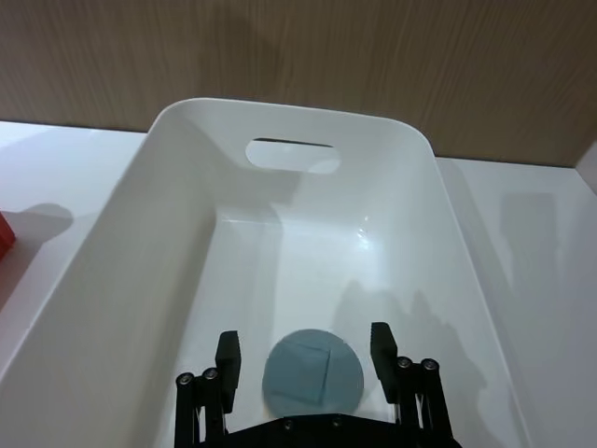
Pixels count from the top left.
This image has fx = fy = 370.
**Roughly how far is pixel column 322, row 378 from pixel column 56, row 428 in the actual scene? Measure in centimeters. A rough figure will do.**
Looks like 12 cm.

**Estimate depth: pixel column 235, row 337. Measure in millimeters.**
157 mm from the camera.

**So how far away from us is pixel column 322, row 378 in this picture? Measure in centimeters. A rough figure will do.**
About 18 cm from the camera.

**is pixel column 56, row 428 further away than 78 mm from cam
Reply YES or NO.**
YES.

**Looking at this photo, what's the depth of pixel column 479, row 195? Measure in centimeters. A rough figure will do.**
It's roughly 42 cm from the lens.

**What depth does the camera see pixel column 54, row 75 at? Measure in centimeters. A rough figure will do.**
About 39 cm.

